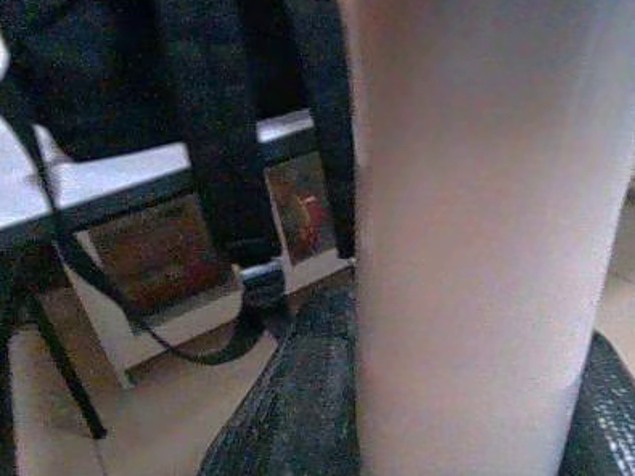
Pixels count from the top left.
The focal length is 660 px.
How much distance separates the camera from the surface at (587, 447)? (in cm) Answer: 5.7
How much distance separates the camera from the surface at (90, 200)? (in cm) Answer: 44.0
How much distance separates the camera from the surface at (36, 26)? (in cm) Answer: 42.8
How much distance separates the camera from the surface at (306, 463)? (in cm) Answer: 5.7
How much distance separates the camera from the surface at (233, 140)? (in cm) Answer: 38.2
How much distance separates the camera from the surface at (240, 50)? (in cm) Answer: 36.0
